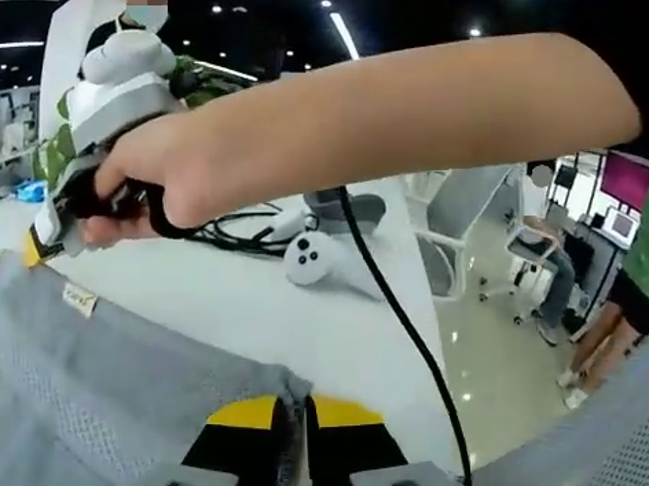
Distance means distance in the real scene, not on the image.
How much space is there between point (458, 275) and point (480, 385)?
818 millimetres

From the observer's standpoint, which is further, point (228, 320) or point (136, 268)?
point (136, 268)

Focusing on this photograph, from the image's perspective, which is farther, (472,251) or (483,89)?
(472,251)

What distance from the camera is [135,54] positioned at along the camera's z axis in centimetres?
11.5

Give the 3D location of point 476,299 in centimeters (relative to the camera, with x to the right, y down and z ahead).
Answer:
(124.9, 44.3, 212.0)

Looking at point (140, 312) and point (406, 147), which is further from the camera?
point (140, 312)

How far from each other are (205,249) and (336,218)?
0.702 feet

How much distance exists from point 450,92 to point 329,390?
21.1cm

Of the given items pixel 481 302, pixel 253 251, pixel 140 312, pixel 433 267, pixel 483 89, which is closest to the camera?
pixel 483 89

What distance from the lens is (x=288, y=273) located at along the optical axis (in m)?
0.346

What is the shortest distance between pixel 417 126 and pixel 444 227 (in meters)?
1.069

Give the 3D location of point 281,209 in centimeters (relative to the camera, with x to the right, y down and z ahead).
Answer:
(-8.3, -6.6, 55.9)

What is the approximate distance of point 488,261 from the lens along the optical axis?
2.893 metres

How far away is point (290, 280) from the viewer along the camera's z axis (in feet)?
1.144

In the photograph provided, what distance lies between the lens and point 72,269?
266 mm

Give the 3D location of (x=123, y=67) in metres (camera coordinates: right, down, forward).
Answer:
(-0.113, -0.105, 0.115)

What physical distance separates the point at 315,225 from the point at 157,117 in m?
0.366

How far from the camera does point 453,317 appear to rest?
6.079 feet

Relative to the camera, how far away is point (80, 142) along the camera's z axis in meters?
0.118

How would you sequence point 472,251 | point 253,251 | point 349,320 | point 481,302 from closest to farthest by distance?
point 349,320
point 253,251
point 481,302
point 472,251

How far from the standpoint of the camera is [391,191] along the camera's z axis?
3.232 feet

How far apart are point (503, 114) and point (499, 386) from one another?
176.3 centimetres

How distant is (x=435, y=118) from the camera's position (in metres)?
0.095
